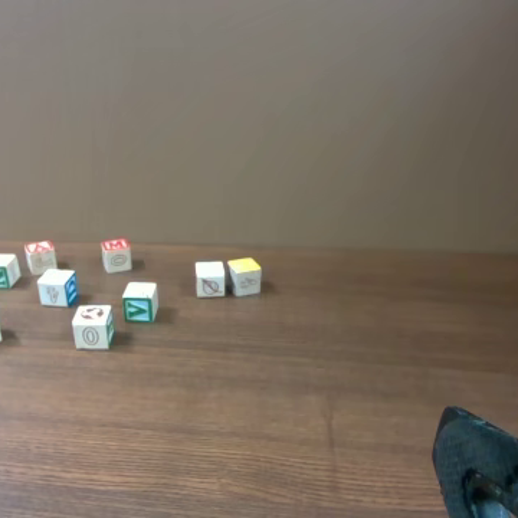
[INFO] the cat-picture cube at [56, 282] camera range: 48.4 centimetres
[INFO] the cat-picture cube at [56, 282] lateral side: Left
